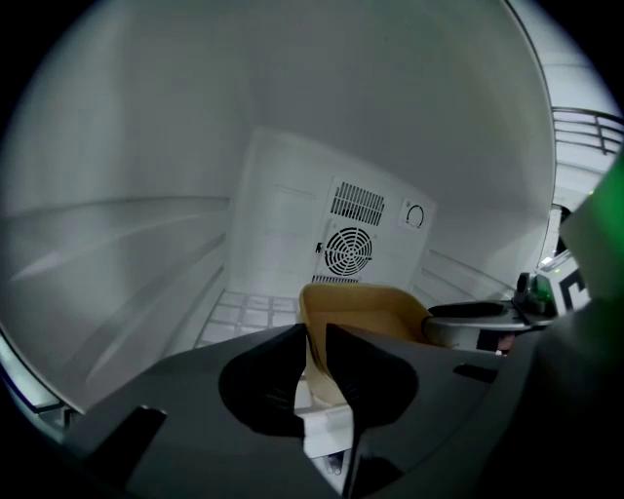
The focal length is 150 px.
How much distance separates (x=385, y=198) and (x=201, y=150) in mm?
237

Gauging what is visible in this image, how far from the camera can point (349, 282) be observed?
0.830ft

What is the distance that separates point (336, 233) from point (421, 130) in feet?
0.551

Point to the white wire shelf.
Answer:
[244, 310]

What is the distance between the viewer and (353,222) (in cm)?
21.7

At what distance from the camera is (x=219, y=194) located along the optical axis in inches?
4.63

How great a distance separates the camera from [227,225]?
15.7 centimetres

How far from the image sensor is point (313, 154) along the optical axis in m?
0.171

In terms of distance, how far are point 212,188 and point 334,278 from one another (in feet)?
0.667

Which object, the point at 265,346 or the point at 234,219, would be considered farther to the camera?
the point at 234,219

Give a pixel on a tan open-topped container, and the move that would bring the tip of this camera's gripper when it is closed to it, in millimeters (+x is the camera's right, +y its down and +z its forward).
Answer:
[363, 310], offset (50, 17, 55)

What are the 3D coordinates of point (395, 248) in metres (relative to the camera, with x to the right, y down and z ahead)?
(0.149, -0.006, 0.251)

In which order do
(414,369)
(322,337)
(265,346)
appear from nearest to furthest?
(414,369) < (265,346) < (322,337)

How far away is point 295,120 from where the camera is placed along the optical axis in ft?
0.436

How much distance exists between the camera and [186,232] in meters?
0.078

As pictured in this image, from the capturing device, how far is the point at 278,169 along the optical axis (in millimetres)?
169

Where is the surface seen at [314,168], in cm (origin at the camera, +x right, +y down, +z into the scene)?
(0.0, -11.0, 17.8)

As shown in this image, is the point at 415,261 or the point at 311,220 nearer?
the point at 311,220

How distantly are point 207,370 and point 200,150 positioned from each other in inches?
4.45
